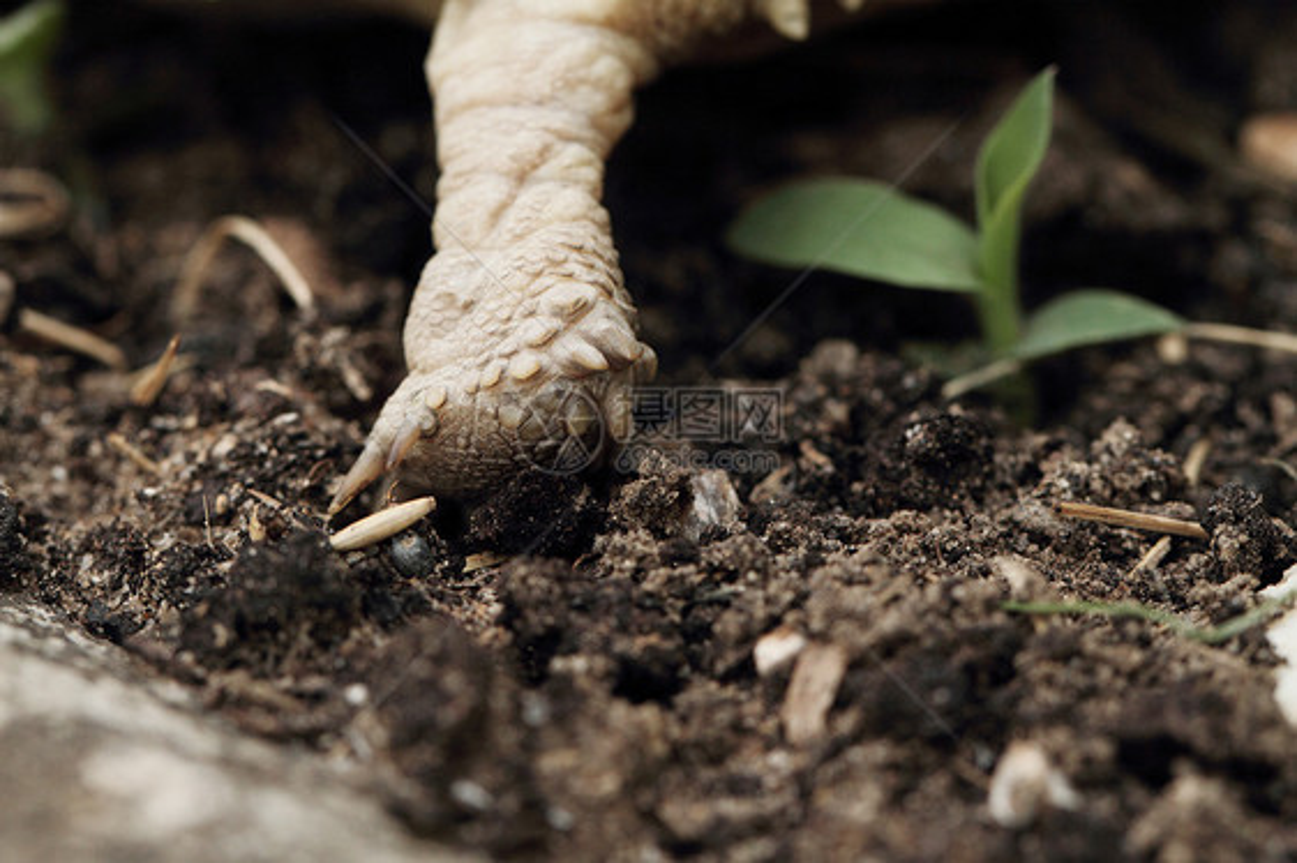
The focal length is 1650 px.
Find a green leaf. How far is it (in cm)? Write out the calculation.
Location: (1005, 204)
Endpoints: (991, 347), (1041, 72)
Size in the image = √((1041 − 991)² + (347 − 72)²) = 280 px
Physical size ≈ 2.8 cm
Depth = focal length × physical size / size in the image = 1650 × 2.8 / 280 = 16.5 cm
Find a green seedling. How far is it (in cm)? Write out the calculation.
Location: (949, 241)
Endpoints: (755, 204), (1185, 324)
Size in the image = √((1185 − 755)² + (324 − 204)²) = 446 px
Physical size ≈ 4.7 cm
Depth = focal length × physical size / size in the image = 1650 × 4.7 / 446 = 17.4 cm
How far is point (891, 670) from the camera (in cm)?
12.6
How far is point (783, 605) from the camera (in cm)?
13.2
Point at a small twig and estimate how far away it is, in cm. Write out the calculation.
Location: (1131, 520)
Endpoints: (1055, 506), (1210, 536)
Size in the image = √((1210 − 1055)² + (536 − 506)²) = 158 px
Physical size ≈ 1.4 cm
Depth = focal length × physical size / size in the image = 1650 × 1.4 / 158 = 14.6 cm
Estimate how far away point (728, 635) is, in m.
0.131
